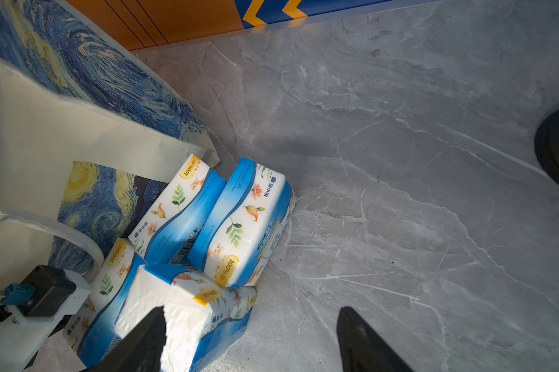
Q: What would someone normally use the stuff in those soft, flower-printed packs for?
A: They look like packs of tissues, which are normally used for wiping hands, faces or small spills.
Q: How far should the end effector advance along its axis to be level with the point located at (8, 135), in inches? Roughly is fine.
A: 4
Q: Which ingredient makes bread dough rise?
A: Yeast
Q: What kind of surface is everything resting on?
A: A grey, marble-look surface
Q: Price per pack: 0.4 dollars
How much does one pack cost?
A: 0.4 dollars
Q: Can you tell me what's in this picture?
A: Several blue and white packs with flower and leaf designs lie on a grey marble-look surface, beside a cream item with swirling blue and yellow painted patterns.
